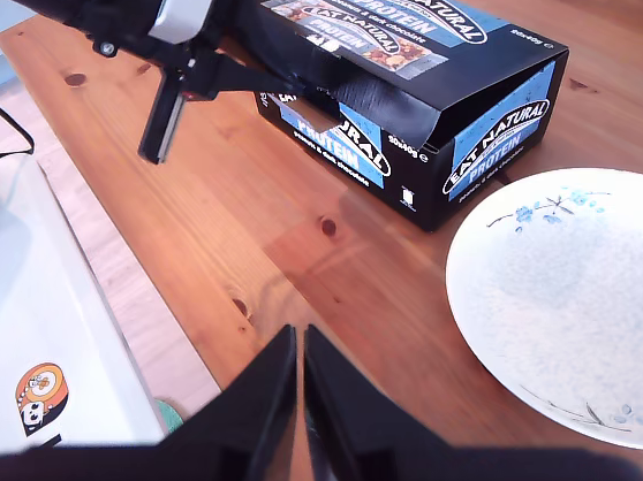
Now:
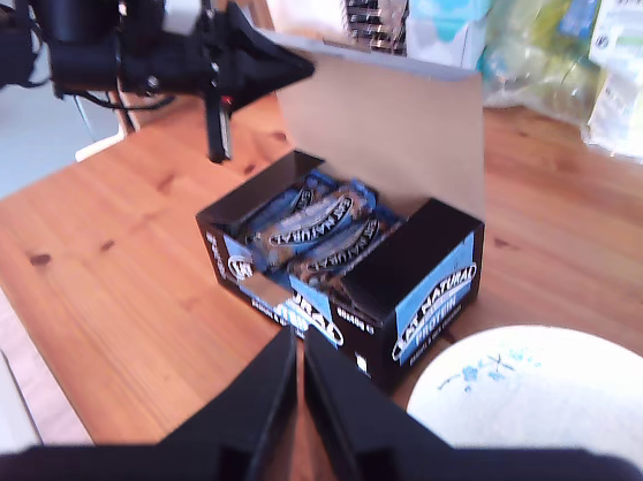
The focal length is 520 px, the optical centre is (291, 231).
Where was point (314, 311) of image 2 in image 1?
[362, 139]
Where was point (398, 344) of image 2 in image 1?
[450, 178]
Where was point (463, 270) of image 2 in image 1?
[535, 105]
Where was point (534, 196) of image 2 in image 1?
[623, 35]
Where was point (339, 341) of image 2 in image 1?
[386, 172]
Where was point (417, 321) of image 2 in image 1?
[475, 156]
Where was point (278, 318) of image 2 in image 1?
[321, 149]
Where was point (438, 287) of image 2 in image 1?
[504, 119]
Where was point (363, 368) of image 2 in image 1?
[409, 203]
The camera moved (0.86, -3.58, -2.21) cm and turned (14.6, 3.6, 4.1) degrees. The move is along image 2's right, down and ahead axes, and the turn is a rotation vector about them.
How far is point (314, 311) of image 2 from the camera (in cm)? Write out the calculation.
Match in image 1: (362, 139)
Lens distortion: small
Corrected for the turn = (362, 139) rotated by (-14.6, -3.6, -4.1) degrees = (326, 269)
Shift in y = 269 - 311 = -42 px
Pixels from centre = 269 - 231 = 38 px
Depth = (focal length · move down - pixels from centre · move ahead) / shift = (520 · (-3.58) - 38 · (-2.21)) / (-42) = (-1861.6 - (-83.98)) / (-42) = -1777.62 / (-42) = 42.3 cm
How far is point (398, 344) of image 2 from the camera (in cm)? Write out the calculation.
Match in image 1: (450, 178)
Lens distortion: small
Corrected for the turn = (450, 178) rotated by (-14.6, -3.6, -4.1) degrees = (416, 301)
Shift in y = 301 - 344 = -43 px
Pixels from centre = 301 - 231 = 70 px
Depth = (focal length · move down - pixels from centre · move ahead) / shift = (520 · (-3.58) - 70 · (-2.21)) / (-43) = (-1861.6 - (-154.7)) / (-43) = -1706.9 / (-43) = 39.7 cm
